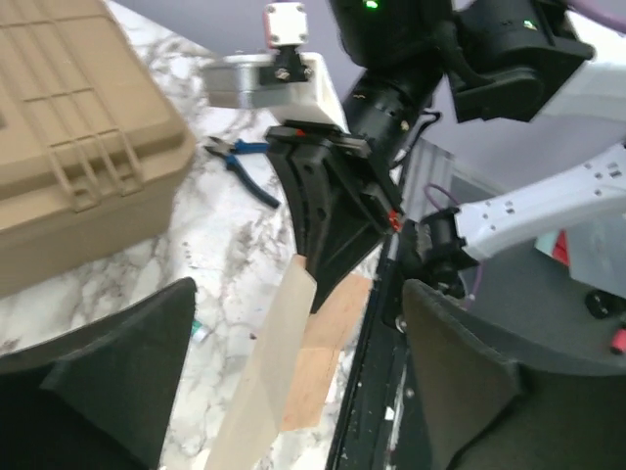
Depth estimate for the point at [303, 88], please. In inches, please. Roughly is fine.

Approximately 8 in.

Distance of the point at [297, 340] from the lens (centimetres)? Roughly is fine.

Somewhere near 27 cm.

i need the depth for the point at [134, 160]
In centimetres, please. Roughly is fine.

I'd say 32 cm.

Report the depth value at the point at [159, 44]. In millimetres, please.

Somewhere near 671 mm.

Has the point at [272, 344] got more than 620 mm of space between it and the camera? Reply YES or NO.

NO.

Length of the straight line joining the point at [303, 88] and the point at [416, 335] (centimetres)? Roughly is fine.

Close to 15 cm.

